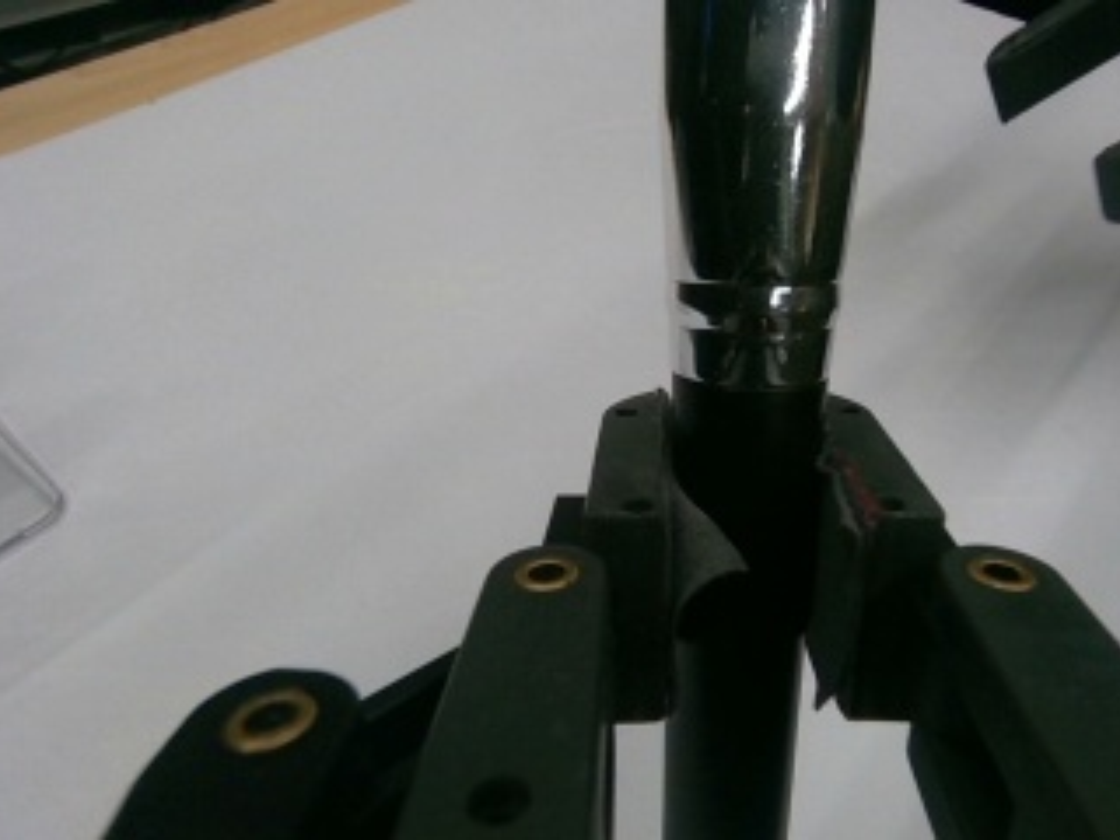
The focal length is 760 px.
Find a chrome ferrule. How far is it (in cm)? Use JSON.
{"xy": [764, 57], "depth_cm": 7.0}
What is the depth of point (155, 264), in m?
0.275
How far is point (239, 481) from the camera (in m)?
0.218
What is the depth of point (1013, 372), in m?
0.266
